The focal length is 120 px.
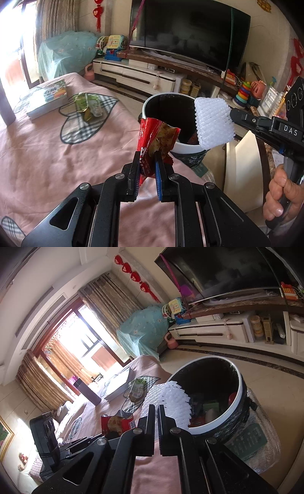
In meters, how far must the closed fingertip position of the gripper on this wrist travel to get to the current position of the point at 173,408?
0.031

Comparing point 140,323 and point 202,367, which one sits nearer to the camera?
point 202,367

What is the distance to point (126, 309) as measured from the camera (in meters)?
2.258

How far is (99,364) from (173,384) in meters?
3.976

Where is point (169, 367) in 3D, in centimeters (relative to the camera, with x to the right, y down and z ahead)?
(18.9, -13.3, 147.9)

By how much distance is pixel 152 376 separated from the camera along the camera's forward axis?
44.6 centimetres

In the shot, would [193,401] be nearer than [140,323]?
Yes

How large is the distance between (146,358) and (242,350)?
87.0 centimetres

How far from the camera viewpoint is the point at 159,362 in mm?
1714

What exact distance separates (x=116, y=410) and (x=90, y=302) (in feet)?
8.386

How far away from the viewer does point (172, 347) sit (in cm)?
175.9

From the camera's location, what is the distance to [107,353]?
3594 millimetres

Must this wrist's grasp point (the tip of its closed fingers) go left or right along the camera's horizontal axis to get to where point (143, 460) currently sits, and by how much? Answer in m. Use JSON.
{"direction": "left", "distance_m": 0.025}

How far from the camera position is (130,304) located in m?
2.238

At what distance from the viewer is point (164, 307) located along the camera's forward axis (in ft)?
4.809

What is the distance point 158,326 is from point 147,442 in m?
1.750

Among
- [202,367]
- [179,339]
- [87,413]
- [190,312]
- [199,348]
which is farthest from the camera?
[179,339]

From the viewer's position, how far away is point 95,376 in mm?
3709

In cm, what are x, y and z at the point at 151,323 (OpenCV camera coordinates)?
(-4.0, -82.2, 164.3)

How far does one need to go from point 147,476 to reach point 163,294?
6.615ft

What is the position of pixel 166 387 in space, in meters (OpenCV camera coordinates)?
(0.018, 0.014, 0.166)

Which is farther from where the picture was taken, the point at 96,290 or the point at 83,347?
the point at 83,347

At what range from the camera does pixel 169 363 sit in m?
1.528

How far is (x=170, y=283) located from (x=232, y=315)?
1028 millimetres

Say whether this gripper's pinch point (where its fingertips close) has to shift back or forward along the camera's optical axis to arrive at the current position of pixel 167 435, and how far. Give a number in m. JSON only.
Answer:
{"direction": "back", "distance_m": 0.054}

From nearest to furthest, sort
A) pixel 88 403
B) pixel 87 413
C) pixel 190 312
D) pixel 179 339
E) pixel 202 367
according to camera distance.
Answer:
1. pixel 202 367
2. pixel 87 413
3. pixel 88 403
4. pixel 190 312
5. pixel 179 339

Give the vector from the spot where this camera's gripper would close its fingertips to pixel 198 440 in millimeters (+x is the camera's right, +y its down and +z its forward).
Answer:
(31, 10, -58)
